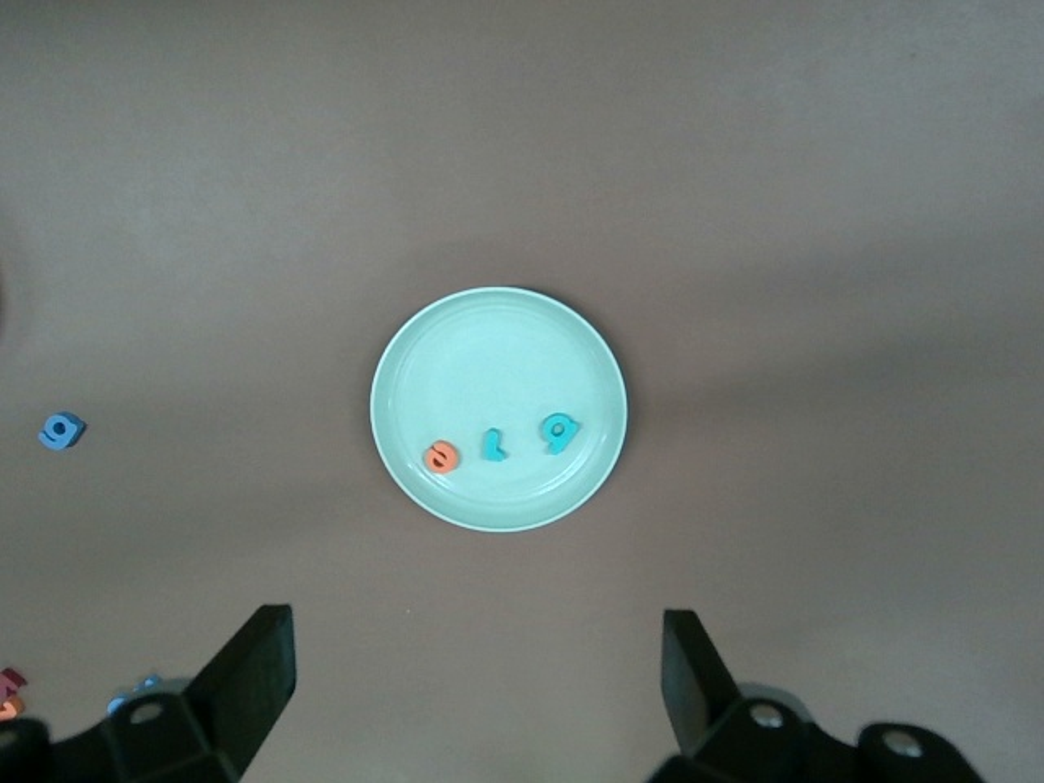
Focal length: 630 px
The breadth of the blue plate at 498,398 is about 20 cm.
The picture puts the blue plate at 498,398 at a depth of 51 cm.
